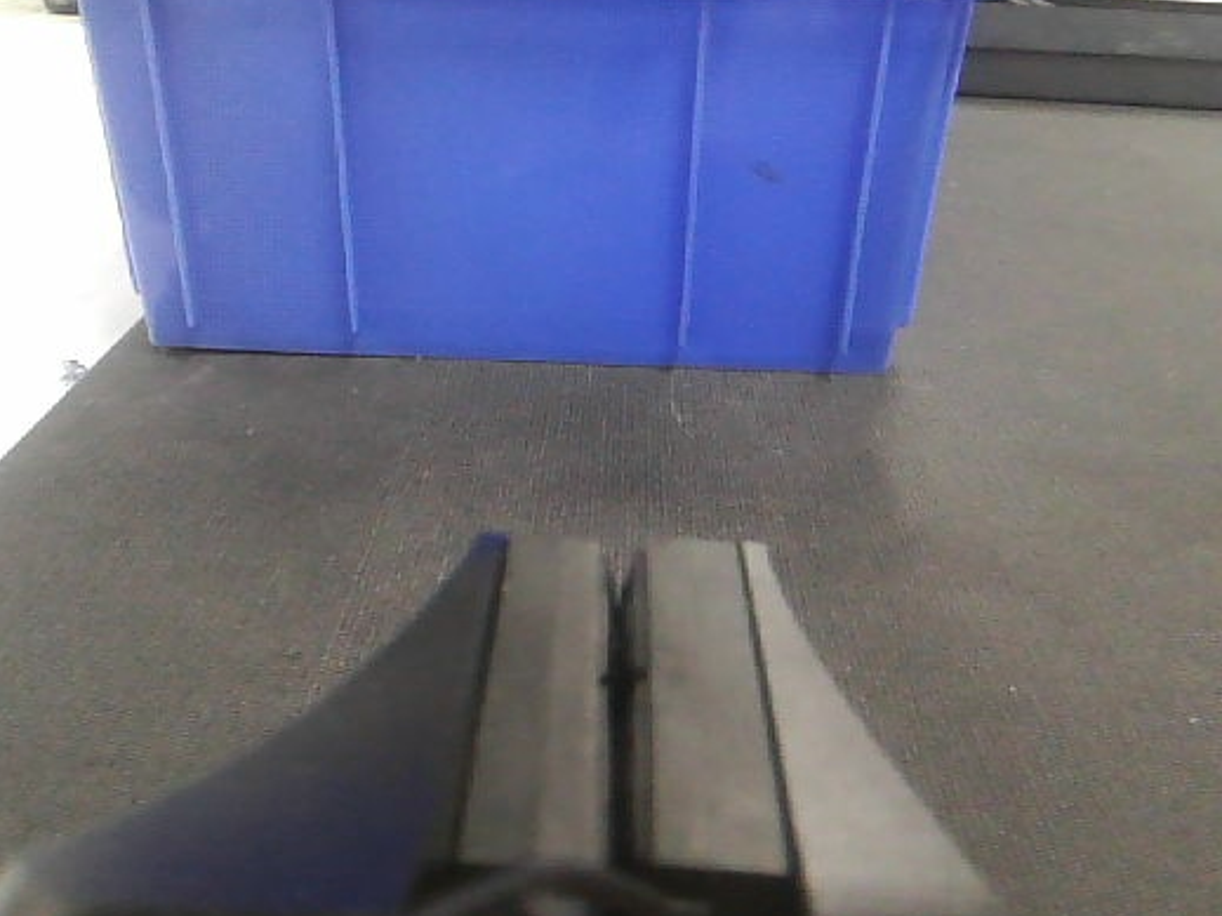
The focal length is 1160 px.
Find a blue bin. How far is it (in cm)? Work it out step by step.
Pixel: (561, 116)
Edges: (103, 100), (945, 131)
Apparent size = sqrt((945 - 103)^2 + (131 - 100)^2) = 843 px
True size: about 32.0 cm
Depth = focal length * true size / apparent size = 1160 * 32.0 / 843 = 44.0 cm
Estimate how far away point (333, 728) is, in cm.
8.8
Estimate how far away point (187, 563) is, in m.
0.35
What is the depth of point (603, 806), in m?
0.08
